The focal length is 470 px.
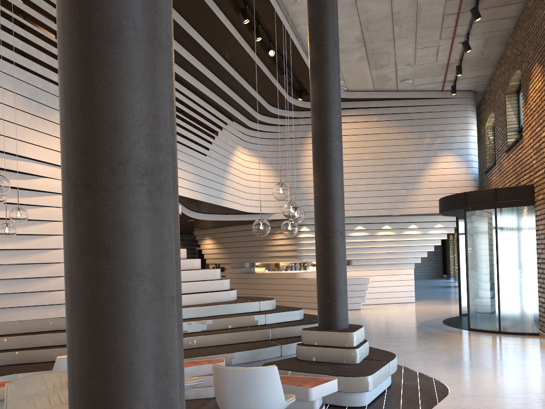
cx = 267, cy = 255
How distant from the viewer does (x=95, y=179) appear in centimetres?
140

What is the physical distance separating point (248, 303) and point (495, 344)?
4230 mm

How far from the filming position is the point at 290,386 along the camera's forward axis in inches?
177

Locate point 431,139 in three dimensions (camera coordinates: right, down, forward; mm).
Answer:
(4693, -3301, 13359)

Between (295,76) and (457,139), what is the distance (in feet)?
16.7

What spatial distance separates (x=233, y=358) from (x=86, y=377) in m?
4.85

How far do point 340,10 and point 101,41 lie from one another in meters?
8.50

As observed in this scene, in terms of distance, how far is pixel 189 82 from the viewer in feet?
31.4

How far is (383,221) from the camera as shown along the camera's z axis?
14.1 meters

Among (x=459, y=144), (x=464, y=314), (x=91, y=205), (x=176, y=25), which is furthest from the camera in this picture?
(x=459, y=144)

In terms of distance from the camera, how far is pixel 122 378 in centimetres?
140

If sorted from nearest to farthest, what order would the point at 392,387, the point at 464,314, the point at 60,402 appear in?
1. the point at 60,402
2. the point at 392,387
3. the point at 464,314

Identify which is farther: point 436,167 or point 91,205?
point 436,167

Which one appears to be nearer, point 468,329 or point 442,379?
point 442,379

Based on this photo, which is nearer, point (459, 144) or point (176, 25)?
point (176, 25)

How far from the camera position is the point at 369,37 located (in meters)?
9.85

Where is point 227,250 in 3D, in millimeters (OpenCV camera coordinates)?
(-1390, -185, 16503)

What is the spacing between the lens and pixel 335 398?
4.96 metres

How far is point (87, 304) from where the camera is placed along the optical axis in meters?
1.41

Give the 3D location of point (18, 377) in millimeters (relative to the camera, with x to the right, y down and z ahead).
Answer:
(-2844, 1397, 5378)

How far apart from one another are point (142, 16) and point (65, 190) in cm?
59

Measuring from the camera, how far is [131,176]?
4.66ft

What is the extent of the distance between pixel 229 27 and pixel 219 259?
9.48 meters
